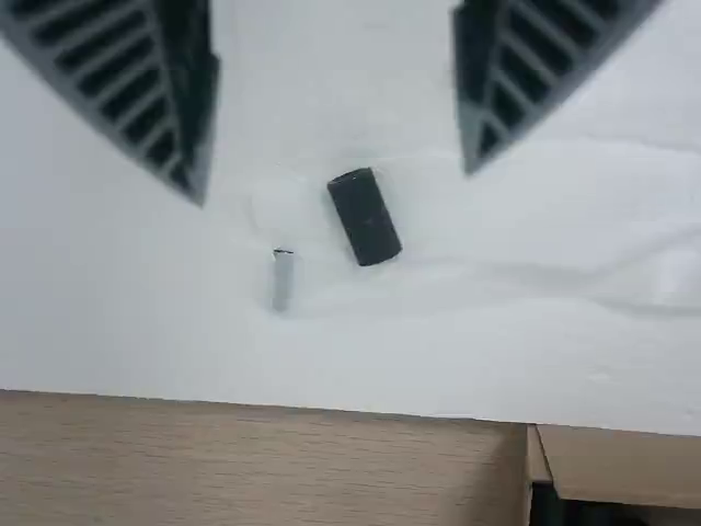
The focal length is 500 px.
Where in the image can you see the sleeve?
[366,216]

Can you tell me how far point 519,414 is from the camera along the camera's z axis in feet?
1.01
